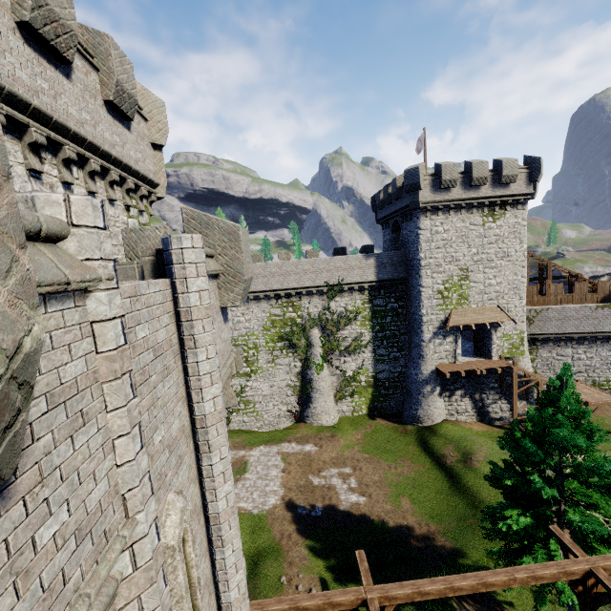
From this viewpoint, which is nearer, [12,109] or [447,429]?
[12,109]

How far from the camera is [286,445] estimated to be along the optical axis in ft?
87.9

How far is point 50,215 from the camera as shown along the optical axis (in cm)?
217

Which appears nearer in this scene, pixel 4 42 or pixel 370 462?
pixel 4 42

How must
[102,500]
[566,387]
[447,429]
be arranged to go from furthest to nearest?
1. [447,429]
2. [566,387]
3. [102,500]

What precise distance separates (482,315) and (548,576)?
21880mm

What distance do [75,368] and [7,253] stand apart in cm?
132

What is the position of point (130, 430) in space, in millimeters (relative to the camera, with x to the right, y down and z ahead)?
(-1495, 1063, 2607)

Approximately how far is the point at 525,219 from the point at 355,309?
16621mm

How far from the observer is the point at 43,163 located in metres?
7.14

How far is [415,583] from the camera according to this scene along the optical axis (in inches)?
321

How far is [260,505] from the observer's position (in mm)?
20297

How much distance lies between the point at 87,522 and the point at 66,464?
0.50 meters

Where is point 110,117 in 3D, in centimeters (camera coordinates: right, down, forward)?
(-609, -585, 952)

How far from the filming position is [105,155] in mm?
9109

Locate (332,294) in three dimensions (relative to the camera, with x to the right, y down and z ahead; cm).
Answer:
(259, -105, 2912)

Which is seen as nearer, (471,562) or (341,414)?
(471,562)

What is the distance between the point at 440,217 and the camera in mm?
26109

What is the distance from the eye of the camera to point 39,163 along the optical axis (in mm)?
6863

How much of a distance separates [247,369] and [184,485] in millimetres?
25422

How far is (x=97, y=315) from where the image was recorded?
7.89ft

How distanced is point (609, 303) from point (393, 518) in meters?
28.4

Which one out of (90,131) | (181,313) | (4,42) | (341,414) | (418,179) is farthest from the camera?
(341,414)
